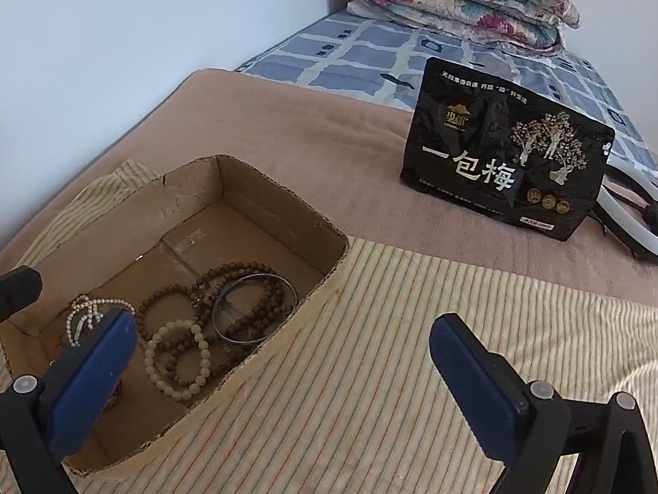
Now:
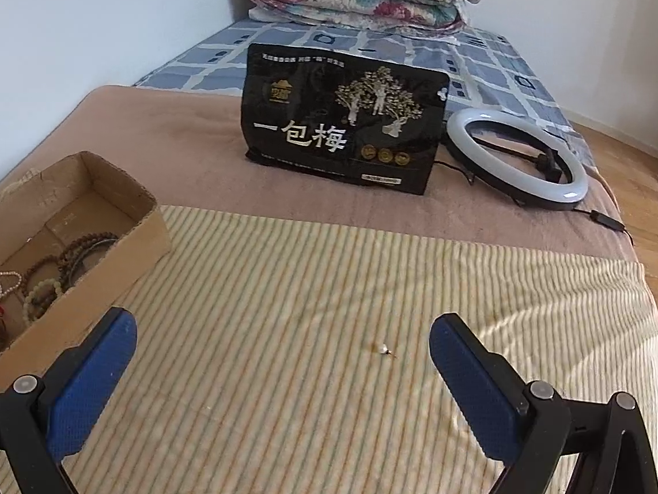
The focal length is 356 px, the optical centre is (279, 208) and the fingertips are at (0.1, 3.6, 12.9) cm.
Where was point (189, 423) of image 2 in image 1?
out of view
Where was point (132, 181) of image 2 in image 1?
[305, 206]
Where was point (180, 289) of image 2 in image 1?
[357, 339]
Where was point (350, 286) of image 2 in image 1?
[523, 341]
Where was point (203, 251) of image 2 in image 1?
[377, 293]
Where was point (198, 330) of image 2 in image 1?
[385, 390]
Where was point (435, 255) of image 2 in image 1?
[583, 308]
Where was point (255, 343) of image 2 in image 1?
[445, 404]
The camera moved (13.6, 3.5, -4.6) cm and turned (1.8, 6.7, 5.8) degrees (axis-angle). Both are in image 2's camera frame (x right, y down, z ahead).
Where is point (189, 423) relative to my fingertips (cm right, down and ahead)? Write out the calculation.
Same point in image 1: out of view, so can't triangulate
Estimated depth ≈ 22.6 cm
Right of the camera ≈ -6.8 cm
Down from the camera ≈ 16.2 cm
From the fingertips = (right, down, depth) - fingertips = (-6.8, 16.2, 22.6) - (0.1, 3.6, 12.9) = (-6.9, 12.6, 9.7) cm
Would closing now pinch that exact spot? no
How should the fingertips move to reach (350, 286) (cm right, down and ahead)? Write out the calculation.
Same point in image 1: (523, 341)
Lens distortion: too large to triangulate
Estimated depth ≈ 31.5 cm
Right of the camera ≈ 6.5 cm
Down from the camera ≈ 7.2 cm
From the fingertips = (right, down, depth) - fingertips = (6.5, 7.2, 31.5) - (0.1, 3.6, 12.9) = (6.4, 3.6, 18.6) cm
Would closing now pinch that exact spot? no
